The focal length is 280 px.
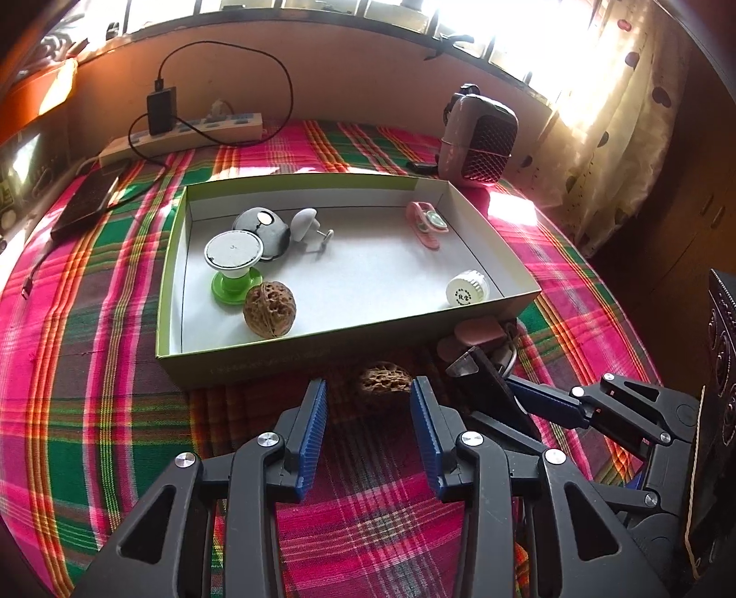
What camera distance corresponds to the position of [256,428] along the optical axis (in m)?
0.120

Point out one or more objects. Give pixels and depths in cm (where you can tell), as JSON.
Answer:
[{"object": "plaid cloth", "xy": [92, 368]}, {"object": "green box", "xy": [257, 363], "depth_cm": 12.0}, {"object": "green-based stand", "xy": [233, 267], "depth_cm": 13.3}]

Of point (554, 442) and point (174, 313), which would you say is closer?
point (174, 313)

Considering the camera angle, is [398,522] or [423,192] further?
[423,192]

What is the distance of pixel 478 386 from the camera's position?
5.12 inches

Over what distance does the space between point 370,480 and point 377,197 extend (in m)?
0.223

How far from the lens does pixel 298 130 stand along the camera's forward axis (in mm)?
368

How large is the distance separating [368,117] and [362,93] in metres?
0.054

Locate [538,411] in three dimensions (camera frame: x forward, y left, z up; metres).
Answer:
(0.131, -0.095, -0.055)

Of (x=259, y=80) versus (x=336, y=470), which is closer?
(x=336, y=470)

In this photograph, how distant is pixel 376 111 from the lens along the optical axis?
0.439 meters

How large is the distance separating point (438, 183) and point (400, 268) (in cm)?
11.2

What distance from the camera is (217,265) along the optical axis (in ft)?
0.428

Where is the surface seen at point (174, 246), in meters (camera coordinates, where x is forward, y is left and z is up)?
(0.136, 0.114, 0.039)

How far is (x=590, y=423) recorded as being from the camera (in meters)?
0.109

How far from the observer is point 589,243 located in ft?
2.091

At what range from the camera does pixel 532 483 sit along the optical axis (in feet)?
0.200

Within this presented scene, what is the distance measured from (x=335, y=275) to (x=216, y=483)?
0.148 meters
